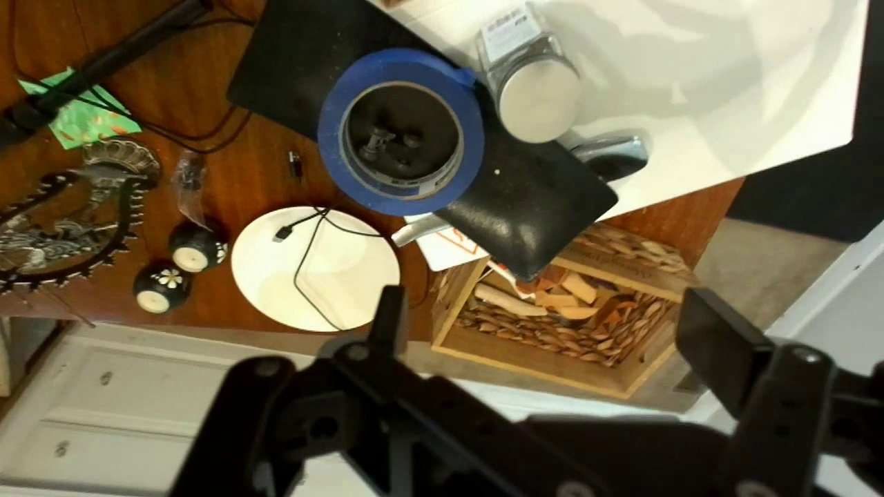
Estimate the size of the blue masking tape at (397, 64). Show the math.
Physical size ~ 10.8 cm
Edges: (388, 49), (412, 214)
Size in pixels = sqrt((412 - 388)**2 + (214 - 49)**2) = 167 px
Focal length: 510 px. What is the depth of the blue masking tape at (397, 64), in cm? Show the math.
Distance = focal length * physical size / size in pixels = 510 * 10.8 / 167 = 33.0 cm
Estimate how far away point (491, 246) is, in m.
0.394
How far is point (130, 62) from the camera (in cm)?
53.3
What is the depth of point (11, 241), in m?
0.653
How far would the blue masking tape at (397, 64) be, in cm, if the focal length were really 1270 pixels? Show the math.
Distance = focal length * physical size / size in pixels = 1270 * 10.8 / 167 = 82.1 cm
